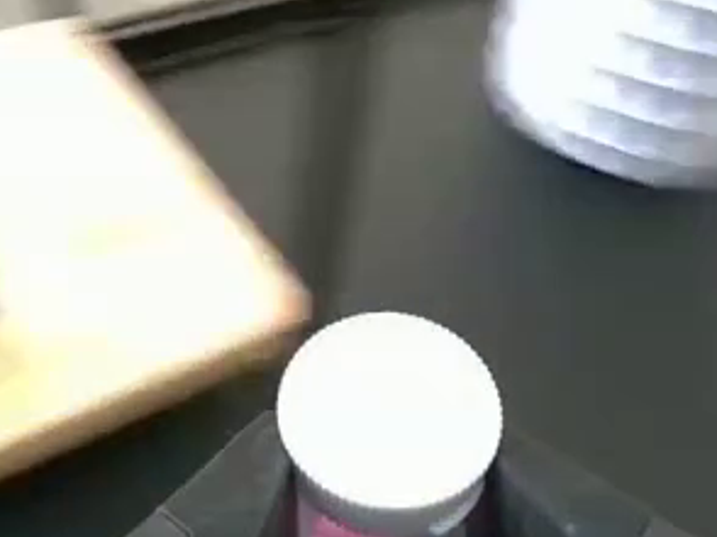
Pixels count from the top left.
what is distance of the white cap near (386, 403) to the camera About 0.091 meters.
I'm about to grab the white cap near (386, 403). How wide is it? About 0.025 meters.
